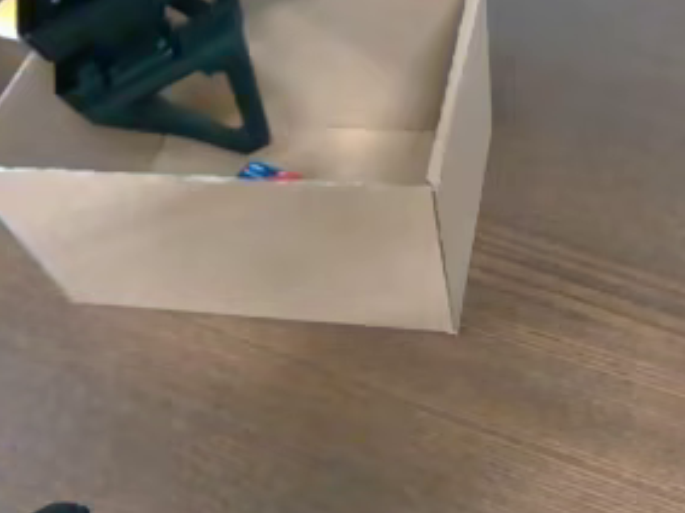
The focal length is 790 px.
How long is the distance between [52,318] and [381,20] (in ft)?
0.714

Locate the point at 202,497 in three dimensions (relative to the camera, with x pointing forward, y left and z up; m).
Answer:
(0.335, 0.056, -0.099)

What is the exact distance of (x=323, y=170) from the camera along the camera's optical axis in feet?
1.441

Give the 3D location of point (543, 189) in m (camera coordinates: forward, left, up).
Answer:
(0.399, -0.105, 0.035)

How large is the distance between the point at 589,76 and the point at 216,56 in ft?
0.801

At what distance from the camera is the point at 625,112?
0.423 metres

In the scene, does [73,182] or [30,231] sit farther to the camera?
[30,231]

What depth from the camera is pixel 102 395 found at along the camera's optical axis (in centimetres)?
37.6

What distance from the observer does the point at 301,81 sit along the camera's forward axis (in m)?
0.445

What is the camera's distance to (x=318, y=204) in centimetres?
30.3

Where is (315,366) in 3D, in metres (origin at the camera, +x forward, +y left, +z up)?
(0.362, 0.010, -0.050)

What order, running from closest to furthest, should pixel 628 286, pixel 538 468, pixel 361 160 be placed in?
pixel 538 468
pixel 628 286
pixel 361 160

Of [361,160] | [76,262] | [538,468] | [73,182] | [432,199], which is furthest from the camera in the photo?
[361,160]

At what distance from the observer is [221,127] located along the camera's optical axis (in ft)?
1.131

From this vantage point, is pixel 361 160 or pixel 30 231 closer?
pixel 30 231

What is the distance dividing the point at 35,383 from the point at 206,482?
0.104m

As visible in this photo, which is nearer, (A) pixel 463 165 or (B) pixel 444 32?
(A) pixel 463 165

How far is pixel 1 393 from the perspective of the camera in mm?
388

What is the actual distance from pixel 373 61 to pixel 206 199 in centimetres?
14.5

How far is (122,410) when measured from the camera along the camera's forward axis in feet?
1.209

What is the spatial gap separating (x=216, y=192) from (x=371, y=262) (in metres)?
0.066

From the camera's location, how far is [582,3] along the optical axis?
19.21 inches

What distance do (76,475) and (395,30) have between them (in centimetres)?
25.1
